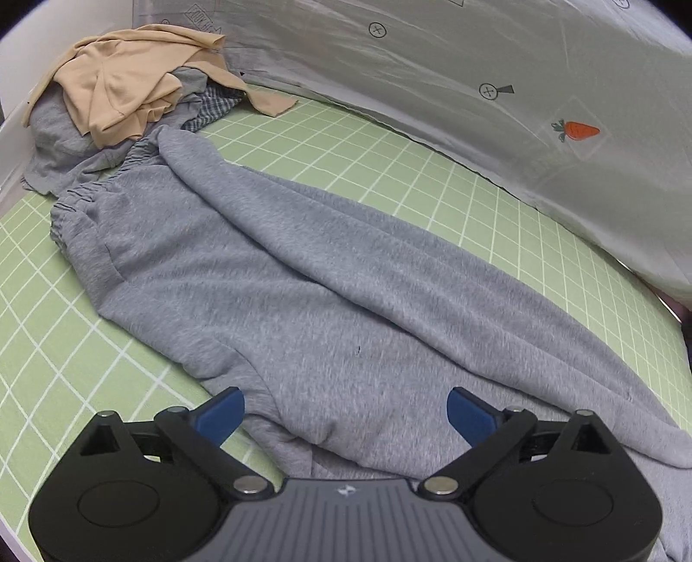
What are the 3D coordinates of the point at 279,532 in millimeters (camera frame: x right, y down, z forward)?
(-11, 38, 47)

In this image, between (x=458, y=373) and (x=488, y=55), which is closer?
(x=458, y=373)

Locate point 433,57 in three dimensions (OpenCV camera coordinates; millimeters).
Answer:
(130, -377, 347)

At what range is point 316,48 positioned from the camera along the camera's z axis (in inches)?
15.98

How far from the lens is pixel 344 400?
18.9cm

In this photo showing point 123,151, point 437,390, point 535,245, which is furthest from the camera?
point 535,245

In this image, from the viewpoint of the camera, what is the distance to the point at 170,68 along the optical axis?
296 millimetres

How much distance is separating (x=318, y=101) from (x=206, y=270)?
0.422 metres

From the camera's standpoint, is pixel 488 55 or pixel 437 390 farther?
pixel 488 55

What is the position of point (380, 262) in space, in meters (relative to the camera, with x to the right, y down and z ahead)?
(0.029, -0.044, 0.264)

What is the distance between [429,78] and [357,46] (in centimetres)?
12.7

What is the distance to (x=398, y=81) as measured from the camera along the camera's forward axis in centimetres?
40.0

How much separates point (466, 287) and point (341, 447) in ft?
0.587

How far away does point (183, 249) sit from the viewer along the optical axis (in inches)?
9.15

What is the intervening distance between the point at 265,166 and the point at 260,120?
0.449 feet

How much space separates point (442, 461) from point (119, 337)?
0.242m

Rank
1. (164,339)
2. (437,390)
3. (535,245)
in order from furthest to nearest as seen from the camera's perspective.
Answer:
(535,245)
(437,390)
(164,339)

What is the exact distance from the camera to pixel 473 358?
0.235m

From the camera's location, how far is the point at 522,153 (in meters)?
0.390

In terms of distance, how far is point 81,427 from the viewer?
153 millimetres

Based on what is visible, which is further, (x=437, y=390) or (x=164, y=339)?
(x=437, y=390)

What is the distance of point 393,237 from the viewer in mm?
280

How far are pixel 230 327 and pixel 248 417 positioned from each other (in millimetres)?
64
